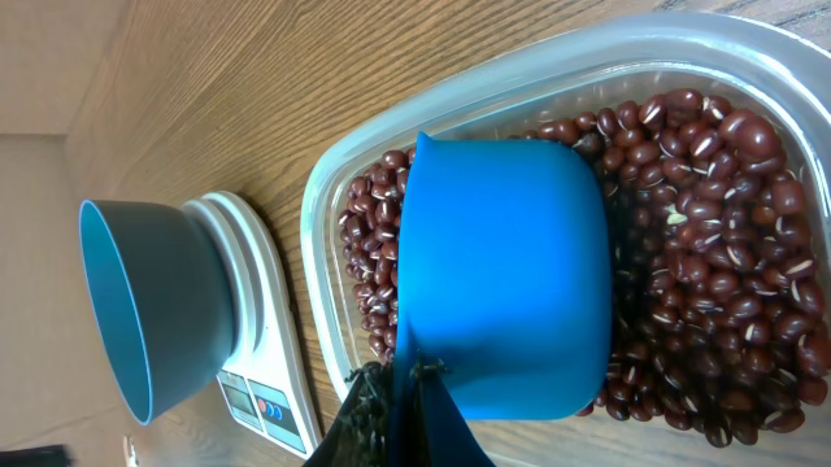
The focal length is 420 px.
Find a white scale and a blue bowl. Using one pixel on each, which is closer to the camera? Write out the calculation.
White scale: pixel (261, 376), depth ≈ 34.2 cm
Blue bowl: pixel (157, 280), depth ≈ 25.8 cm
Compare the depths: 25.8 < 34.2
Answer: blue bowl
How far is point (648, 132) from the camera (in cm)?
10.4
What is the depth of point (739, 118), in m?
0.09
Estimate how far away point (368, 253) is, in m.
0.14
